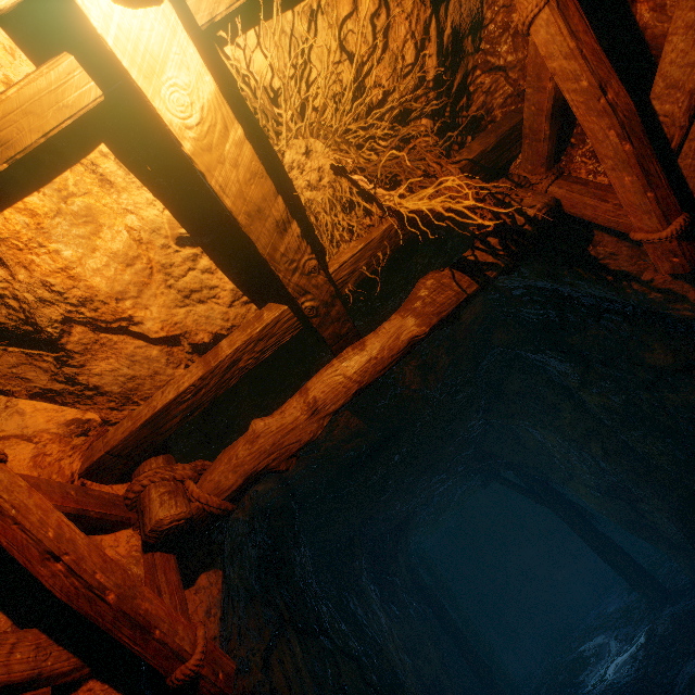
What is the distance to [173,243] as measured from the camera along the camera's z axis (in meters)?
2.21

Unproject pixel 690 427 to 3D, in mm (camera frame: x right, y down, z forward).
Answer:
(4036, 940, 4094)

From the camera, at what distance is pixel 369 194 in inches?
98.4

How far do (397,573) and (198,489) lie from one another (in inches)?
313

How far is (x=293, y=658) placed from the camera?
3.71 meters

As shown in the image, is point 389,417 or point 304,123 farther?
point 389,417

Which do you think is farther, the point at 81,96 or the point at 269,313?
the point at 269,313

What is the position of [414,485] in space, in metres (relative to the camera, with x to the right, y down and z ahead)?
(1.56, 3.24, 8.13)

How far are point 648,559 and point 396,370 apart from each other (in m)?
11.9

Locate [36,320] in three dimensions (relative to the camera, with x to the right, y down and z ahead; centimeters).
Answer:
(-178, -15, 198)

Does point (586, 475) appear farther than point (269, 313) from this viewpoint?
Yes

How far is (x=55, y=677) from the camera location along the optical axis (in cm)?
171

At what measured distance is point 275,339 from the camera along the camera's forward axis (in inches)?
103

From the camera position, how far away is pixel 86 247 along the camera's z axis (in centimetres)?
196

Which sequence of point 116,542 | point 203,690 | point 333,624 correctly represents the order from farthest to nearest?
point 333,624 > point 116,542 > point 203,690

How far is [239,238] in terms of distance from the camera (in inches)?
94.5

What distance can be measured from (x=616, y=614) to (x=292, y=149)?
13.1m

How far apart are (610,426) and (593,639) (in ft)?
23.8

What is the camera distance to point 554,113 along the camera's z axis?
242 cm

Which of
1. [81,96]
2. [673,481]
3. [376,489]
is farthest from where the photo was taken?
[376,489]

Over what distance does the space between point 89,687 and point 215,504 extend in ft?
3.44

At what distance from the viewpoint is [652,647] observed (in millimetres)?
6102

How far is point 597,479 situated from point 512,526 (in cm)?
760
